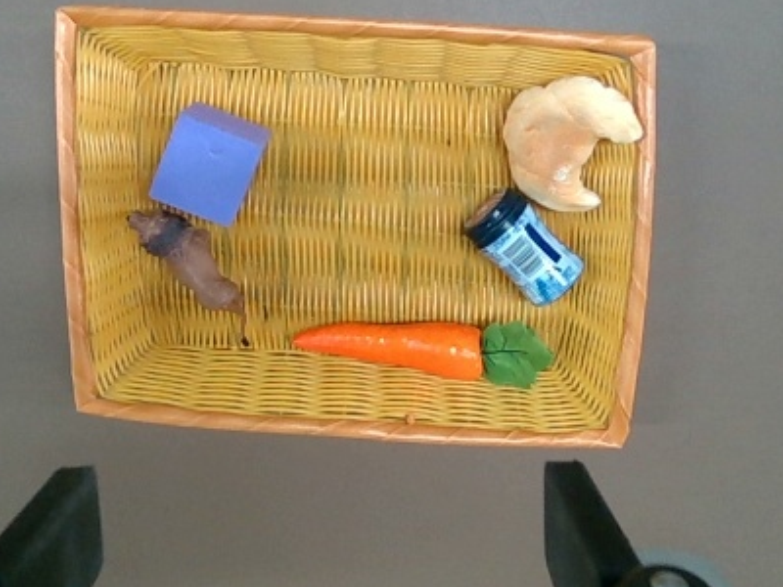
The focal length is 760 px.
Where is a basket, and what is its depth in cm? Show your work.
Location: (384, 112)
Edges: (62, 213), (649, 245)
Span in the image = sqrt((649 - 62)**2 + (245 - 213)**2) = 588 px
Actual span ~ 39.4 cm
Distance from the camera = focal length * actual span / span in the image = 760 * 39.4 / 588 = 50.9 cm
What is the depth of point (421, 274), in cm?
57.5
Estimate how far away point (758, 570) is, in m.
0.613
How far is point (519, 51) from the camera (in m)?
0.499
